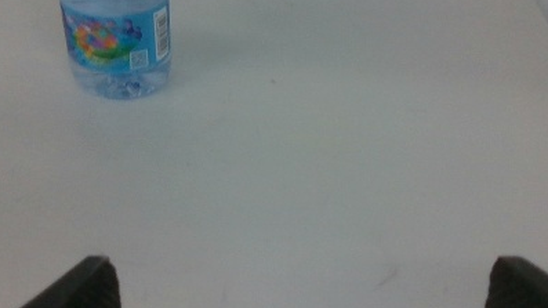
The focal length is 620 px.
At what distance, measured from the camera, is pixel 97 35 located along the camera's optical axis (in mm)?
370

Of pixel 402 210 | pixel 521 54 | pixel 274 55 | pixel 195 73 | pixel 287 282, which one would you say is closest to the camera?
pixel 287 282

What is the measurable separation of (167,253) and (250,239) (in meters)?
0.042

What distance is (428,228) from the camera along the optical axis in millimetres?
336

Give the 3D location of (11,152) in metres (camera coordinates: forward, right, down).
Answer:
(0.355, -0.148, -0.001)

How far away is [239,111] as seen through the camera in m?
0.404

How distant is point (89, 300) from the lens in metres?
0.100

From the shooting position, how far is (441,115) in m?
0.421

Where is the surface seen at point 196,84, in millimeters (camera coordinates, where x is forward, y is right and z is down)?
(425, -53, -47)

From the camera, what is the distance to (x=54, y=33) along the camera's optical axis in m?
0.461

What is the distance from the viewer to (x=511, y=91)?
452 millimetres

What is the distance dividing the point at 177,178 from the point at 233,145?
0.044 meters

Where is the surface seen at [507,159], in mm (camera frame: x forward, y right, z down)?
(389, 145, 3)

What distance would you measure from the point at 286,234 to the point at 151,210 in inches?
2.83

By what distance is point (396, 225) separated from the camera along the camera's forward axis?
1.102ft

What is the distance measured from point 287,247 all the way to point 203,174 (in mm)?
70

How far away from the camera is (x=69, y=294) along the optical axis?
0.320 feet

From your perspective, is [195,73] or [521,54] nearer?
[195,73]

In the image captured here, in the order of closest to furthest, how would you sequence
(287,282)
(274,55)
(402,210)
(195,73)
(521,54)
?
1. (287,282)
2. (402,210)
3. (195,73)
4. (274,55)
5. (521,54)

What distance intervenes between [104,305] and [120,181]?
0.799 feet

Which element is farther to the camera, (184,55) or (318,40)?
(318,40)

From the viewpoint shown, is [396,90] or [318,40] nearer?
[396,90]

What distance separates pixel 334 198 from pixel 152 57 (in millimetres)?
145
